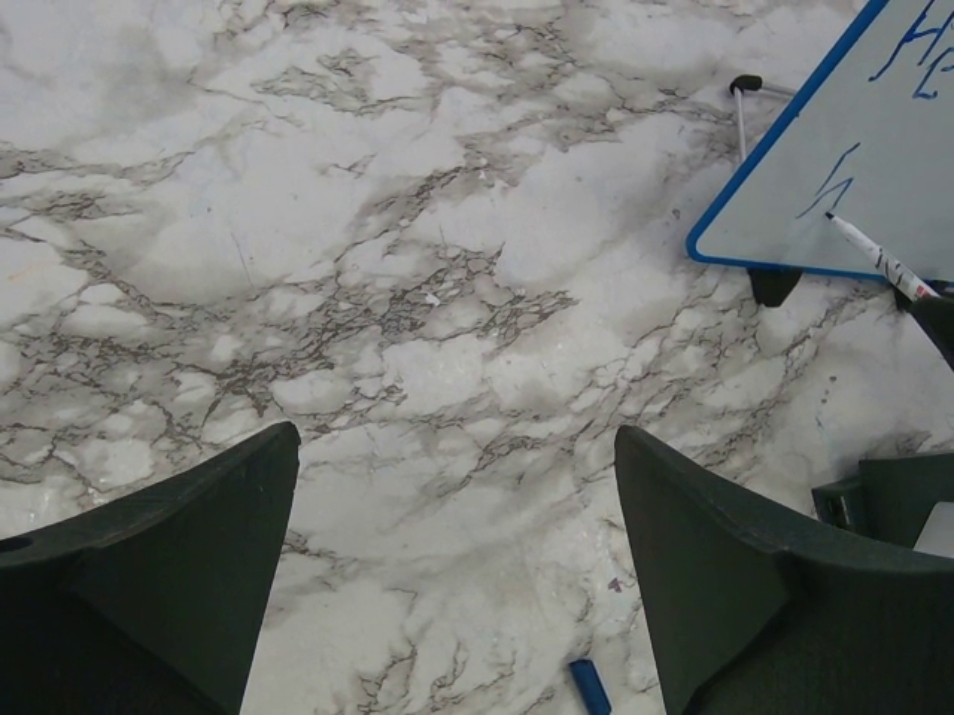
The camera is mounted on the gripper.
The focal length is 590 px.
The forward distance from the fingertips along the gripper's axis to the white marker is 0.171m.
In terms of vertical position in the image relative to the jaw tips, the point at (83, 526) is further down.
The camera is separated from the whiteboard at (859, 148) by 0.309m.
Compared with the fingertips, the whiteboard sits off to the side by 0.209m to the right.
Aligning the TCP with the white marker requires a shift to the right.
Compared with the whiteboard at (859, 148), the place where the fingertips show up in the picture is lower.
